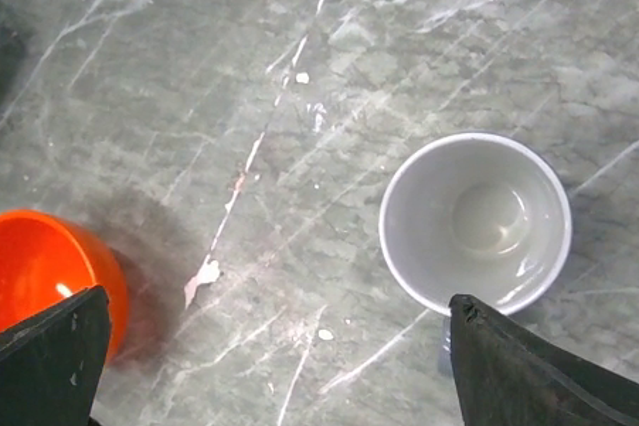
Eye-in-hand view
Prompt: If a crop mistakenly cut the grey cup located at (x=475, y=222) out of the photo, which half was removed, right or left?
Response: right

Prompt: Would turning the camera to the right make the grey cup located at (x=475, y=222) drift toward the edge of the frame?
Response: no

